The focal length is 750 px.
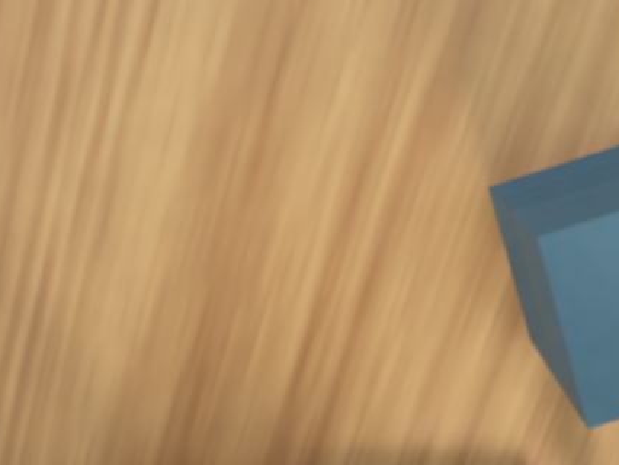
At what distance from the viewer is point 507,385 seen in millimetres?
150

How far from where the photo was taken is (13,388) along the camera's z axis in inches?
5.95

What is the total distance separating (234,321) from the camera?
0.147 meters

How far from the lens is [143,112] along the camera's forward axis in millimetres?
136

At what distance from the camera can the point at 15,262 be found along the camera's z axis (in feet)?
0.472

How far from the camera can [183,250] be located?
143 mm

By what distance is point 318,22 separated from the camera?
13.1 centimetres
